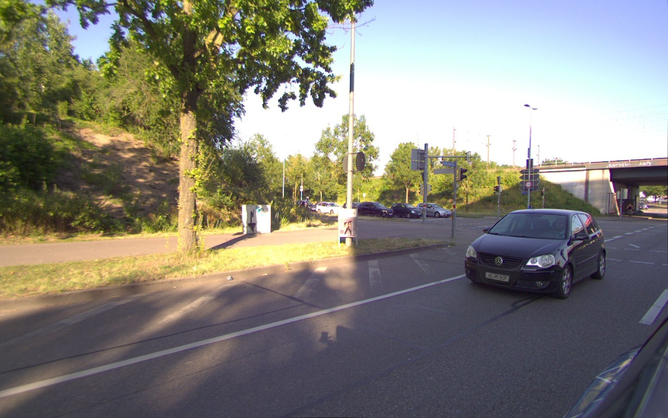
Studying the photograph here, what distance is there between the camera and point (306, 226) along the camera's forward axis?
17.1 meters

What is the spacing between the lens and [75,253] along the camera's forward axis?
8.32 meters

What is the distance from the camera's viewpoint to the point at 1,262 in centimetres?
713

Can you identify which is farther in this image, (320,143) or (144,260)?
(320,143)

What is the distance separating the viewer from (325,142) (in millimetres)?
32718

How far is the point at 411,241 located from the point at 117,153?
14905mm

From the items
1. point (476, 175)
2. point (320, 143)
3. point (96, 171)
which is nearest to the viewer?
point (96, 171)

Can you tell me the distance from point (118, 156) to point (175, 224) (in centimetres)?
589

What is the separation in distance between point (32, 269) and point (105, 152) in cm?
1194

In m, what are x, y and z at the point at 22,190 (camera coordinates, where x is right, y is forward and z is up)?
(-9.66, 10.88, 0.45)

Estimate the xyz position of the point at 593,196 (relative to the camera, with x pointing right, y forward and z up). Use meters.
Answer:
(36.34, 47.55, 1.08)

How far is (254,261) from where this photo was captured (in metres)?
7.98

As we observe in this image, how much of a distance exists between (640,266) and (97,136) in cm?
2250

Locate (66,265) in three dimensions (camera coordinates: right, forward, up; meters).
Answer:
(-5.52, 7.25, -1.21)

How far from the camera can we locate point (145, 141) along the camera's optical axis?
20297 mm

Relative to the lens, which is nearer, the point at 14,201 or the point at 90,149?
the point at 14,201

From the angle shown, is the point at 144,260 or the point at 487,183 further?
the point at 487,183

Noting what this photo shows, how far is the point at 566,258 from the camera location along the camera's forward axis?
18.7 ft

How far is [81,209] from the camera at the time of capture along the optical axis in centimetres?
1114

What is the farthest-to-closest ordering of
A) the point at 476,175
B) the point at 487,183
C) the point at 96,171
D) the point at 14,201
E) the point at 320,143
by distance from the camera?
the point at 487,183 → the point at 476,175 → the point at 320,143 → the point at 96,171 → the point at 14,201

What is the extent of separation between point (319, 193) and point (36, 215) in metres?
65.4

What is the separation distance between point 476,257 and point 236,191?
14.5 meters

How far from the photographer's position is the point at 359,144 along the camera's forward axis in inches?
1424
